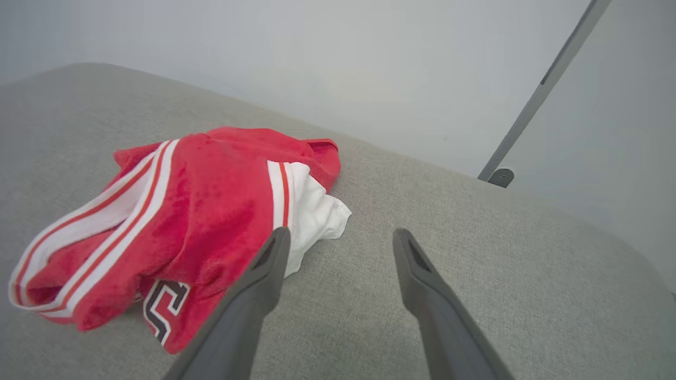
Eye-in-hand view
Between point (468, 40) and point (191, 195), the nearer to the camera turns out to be point (191, 195).
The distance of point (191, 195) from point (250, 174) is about 39 millimeters.
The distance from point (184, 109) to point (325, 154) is 228 millimeters.
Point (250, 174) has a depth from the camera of 176 millimeters.
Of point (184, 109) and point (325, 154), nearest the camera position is point (325, 154).
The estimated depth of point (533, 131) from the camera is 466 millimeters.
